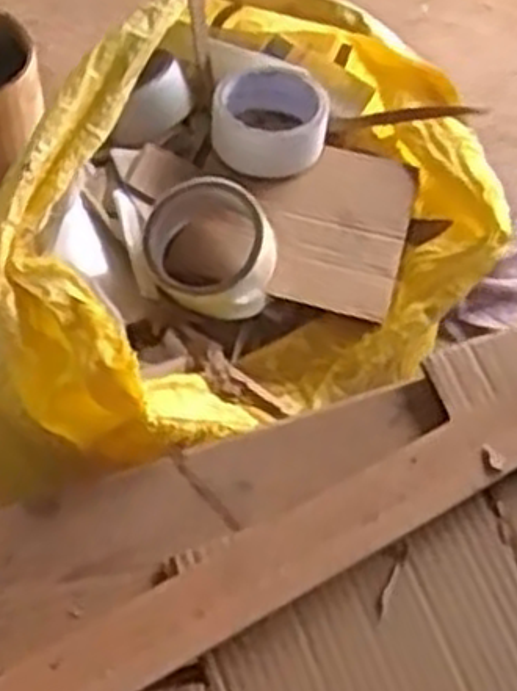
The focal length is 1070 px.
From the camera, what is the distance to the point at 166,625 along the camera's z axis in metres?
0.62

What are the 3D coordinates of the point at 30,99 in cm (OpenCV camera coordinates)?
(-26.2, -28.3, 119.8)

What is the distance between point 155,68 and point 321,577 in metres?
0.44

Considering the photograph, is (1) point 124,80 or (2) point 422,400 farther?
(1) point 124,80

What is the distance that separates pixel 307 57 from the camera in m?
0.90

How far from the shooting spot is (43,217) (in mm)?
750

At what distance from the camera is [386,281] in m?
0.78

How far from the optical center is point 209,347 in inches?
29.80

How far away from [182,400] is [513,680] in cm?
25.2

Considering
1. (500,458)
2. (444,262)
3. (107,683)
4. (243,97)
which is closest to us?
(107,683)

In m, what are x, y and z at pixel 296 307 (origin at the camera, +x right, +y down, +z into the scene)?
(0.027, -0.028, 0.771)

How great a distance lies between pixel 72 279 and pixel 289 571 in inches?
9.23

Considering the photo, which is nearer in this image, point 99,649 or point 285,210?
point 99,649

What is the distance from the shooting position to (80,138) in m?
0.78

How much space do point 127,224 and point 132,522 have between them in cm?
23.0

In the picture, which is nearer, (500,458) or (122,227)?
(500,458)

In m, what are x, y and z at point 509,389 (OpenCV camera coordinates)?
(0.158, 0.025, 0.712)

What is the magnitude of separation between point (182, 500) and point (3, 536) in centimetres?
11.1

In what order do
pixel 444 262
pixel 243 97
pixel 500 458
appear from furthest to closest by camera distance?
pixel 243 97 > pixel 444 262 > pixel 500 458

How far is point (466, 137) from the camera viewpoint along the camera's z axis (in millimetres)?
866

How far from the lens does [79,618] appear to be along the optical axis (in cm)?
63.8

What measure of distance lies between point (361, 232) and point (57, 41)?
1.25m

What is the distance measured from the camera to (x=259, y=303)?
76.4 centimetres
